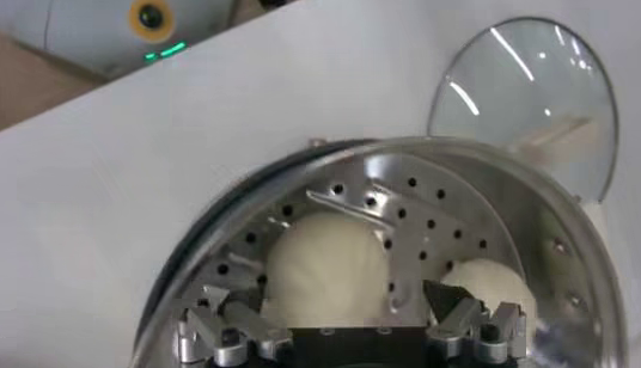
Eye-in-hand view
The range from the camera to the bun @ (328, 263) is 22.3 centimetres.
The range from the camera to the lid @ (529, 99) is 47.9 centimetres.
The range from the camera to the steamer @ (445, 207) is 28.0 centimetres.
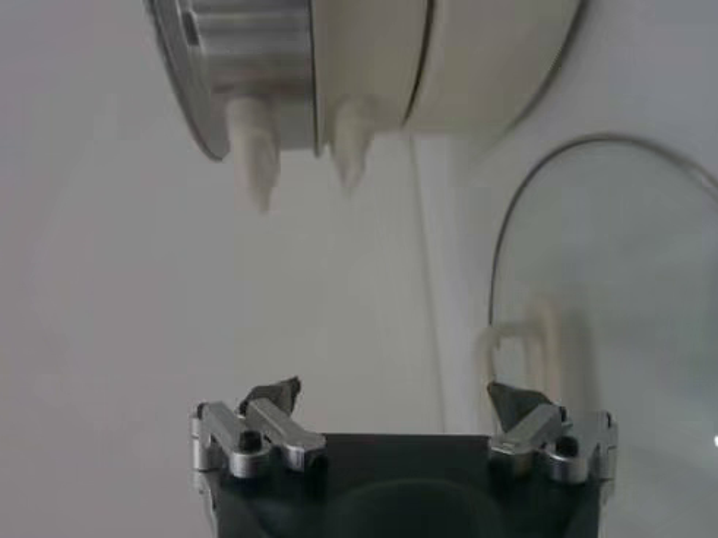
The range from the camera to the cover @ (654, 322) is 22.1 centimetres.
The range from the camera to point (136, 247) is 59.4 centimetres.
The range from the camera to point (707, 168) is 18.4 centimetres.
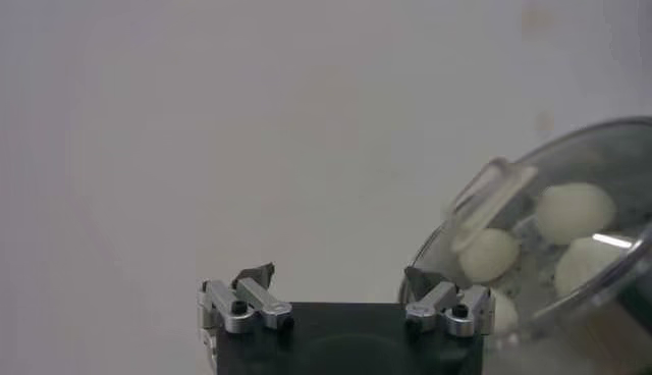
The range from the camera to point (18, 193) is 63.7 centimetres.
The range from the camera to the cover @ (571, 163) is 39.8 centimetres.
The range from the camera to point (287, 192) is 65.6 centimetres.
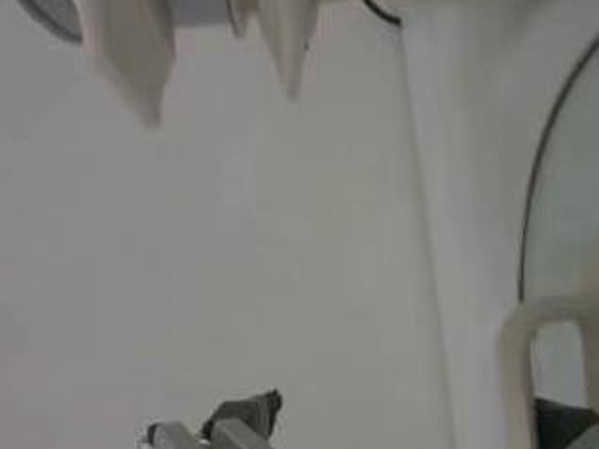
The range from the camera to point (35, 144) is 55.1 centimetres.
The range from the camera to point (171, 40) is 24.5 centimetres.
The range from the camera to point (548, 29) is 27.7 centimetres.
